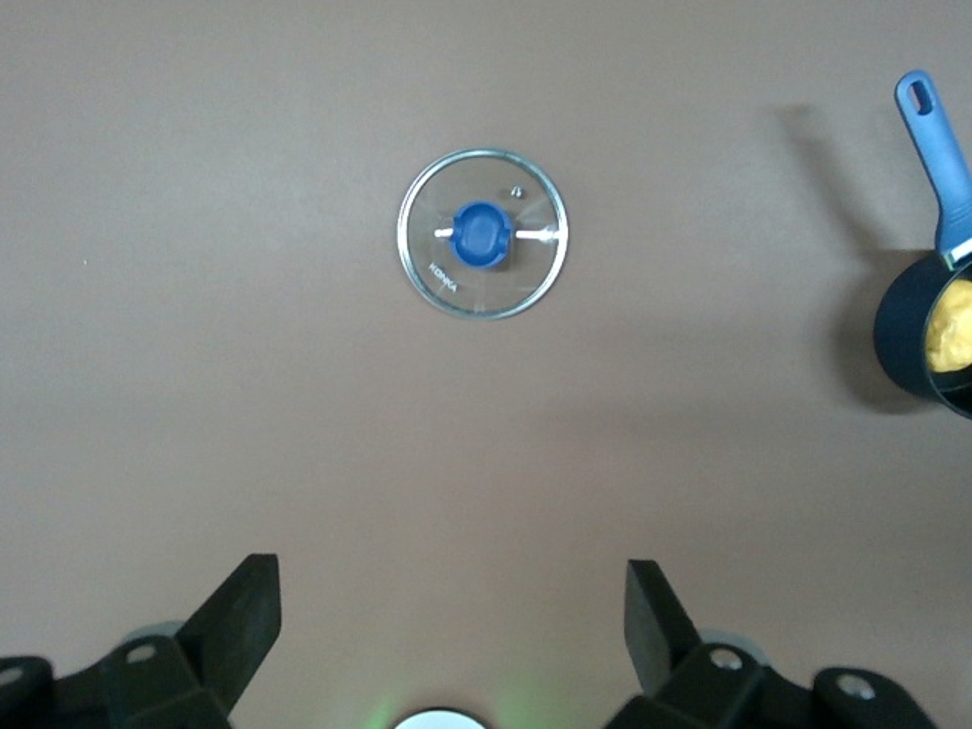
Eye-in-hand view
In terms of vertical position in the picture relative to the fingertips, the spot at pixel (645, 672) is further down.
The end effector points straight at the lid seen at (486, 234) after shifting 0.006m to the right and 0.155m up.
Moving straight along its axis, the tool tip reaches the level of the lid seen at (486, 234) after 0.403m.
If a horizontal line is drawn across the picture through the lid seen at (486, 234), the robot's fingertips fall below it.
